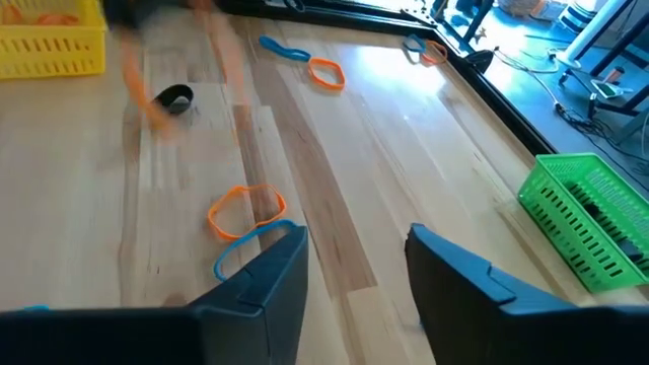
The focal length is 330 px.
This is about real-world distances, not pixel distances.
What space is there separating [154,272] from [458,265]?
8.67 inches

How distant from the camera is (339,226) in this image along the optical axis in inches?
11.65

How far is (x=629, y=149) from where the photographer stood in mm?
2537

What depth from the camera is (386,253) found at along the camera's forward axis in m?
0.291

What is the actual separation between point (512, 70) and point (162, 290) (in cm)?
343.4

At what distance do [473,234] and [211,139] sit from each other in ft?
0.917

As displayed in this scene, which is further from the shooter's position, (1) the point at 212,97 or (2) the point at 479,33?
(2) the point at 479,33

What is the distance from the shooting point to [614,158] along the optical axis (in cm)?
236.8

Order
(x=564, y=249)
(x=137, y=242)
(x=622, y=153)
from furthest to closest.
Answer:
(x=622, y=153) → (x=564, y=249) → (x=137, y=242)

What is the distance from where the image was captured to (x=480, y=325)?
62 millimetres

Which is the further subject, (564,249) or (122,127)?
(564,249)

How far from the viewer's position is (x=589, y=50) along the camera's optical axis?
343.9cm

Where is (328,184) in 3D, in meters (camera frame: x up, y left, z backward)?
(-0.002, 0.003, -0.327)

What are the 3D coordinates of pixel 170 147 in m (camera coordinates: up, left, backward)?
(0.032, 0.148, -0.302)

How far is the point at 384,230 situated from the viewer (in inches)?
12.11

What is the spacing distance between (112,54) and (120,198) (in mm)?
206

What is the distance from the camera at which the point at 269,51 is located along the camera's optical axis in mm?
458

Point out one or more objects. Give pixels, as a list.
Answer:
- blue band [241,240]
